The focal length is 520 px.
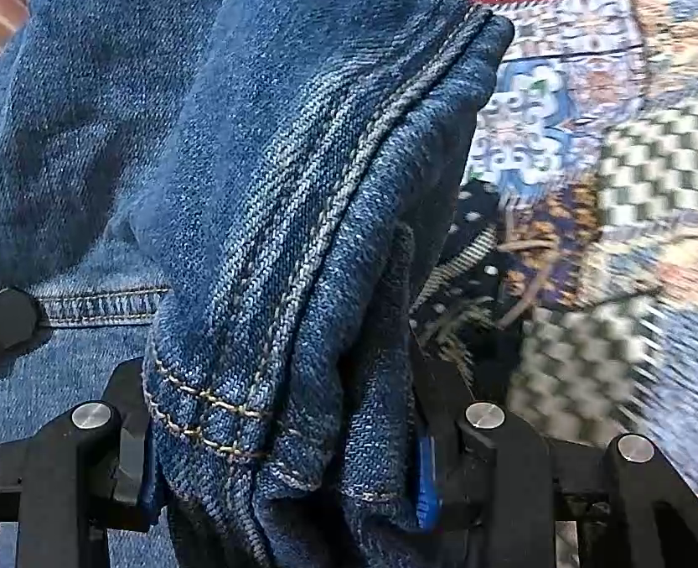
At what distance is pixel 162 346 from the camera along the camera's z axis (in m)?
0.074

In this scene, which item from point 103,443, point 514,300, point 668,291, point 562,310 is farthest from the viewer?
point 514,300

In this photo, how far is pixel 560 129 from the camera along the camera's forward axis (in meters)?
0.431

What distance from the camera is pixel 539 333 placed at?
1.123 ft

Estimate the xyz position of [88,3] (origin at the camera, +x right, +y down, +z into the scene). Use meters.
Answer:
(-0.079, -0.084, 0.127)

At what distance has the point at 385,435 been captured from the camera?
0.259 feet

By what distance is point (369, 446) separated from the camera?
0.078 m

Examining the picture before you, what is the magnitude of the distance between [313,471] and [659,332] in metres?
0.262

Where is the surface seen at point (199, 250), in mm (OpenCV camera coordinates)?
(-23, -5, 78)

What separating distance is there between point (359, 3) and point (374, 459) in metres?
0.079

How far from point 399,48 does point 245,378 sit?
0.060m

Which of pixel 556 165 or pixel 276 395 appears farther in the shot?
pixel 556 165

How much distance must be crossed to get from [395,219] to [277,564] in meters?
0.059

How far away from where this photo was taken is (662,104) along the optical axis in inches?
13.06

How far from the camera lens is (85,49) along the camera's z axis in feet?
0.421

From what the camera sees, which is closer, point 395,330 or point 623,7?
point 395,330

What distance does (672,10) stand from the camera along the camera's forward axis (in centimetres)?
35.4

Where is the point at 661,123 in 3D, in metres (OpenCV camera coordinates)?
(0.238, -0.105, 0.322)

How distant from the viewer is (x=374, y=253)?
0.075 metres

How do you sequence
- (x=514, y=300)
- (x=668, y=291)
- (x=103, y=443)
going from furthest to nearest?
1. (x=514, y=300)
2. (x=668, y=291)
3. (x=103, y=443)

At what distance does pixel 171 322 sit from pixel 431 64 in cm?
6.0

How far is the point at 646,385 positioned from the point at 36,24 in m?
0.324
